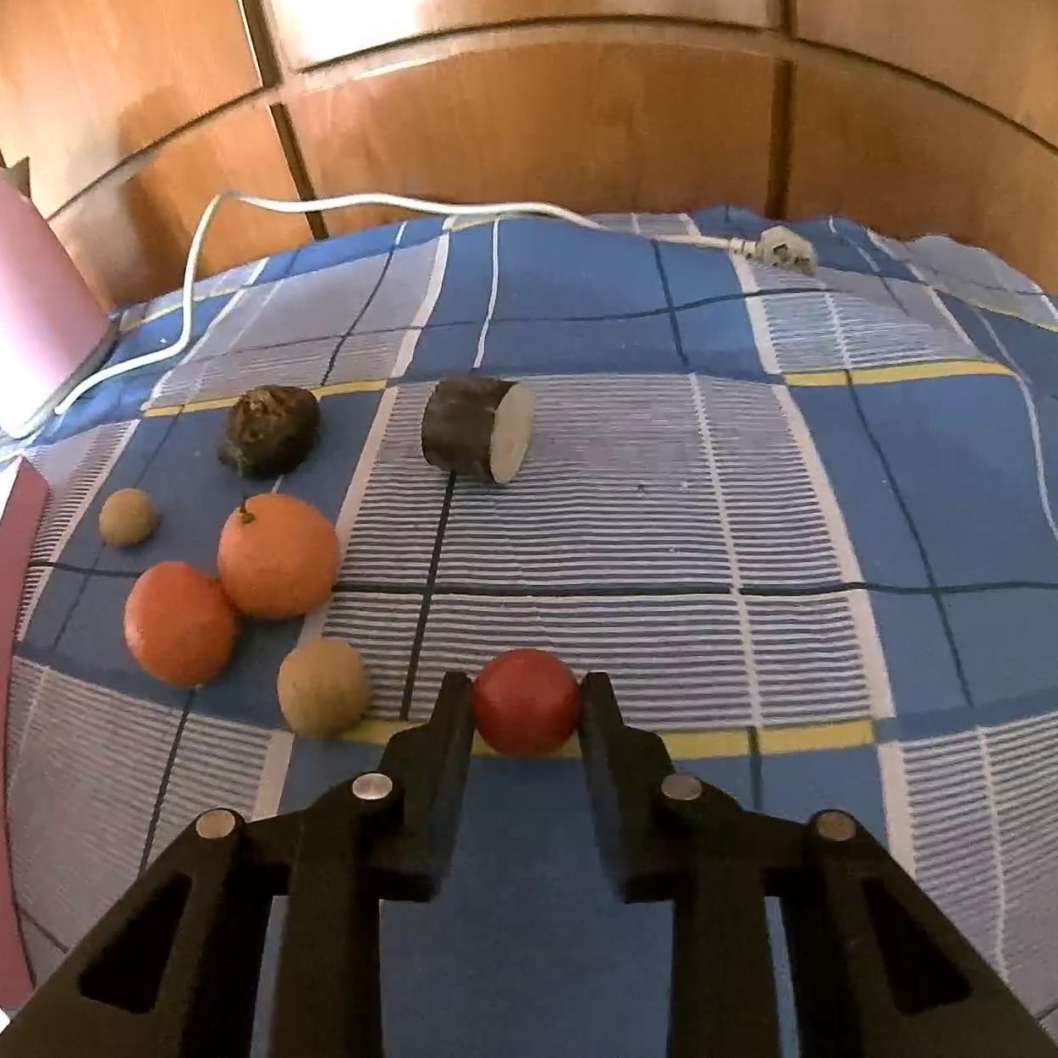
(1) Using a depth slice that isolates whichever of the red round fruit located at [524, 689] and the dark rough fruit located at [270, 437] is nearer, would the slice exclude the dark rough fruit located at [270, 437]?
a: yes
b: no
Solution: a
(2) With a depth crop keeping only points farther than some threshold, which of the dark rough fruit located at [270, 437] or the red round fruit located at [524, 689] could be kept while the other is removed?
a: the dark rough fruit
b: the red round fruit
Solution: a
(3) When the red round fruit located at [524, 689] is pulled away from the dark rough fruit located at [270, 437], which side of the red round fruit located at [524, 689] goes first, left or right?
a: right
b: left
Solution: a
(4) Should a gripper that must stay clear of the red round fruit located at [524, 689] avoid moving left from the dark rough fruit located at [270, 437], as seen by the camera?
a: yes
b: no
Solution: b
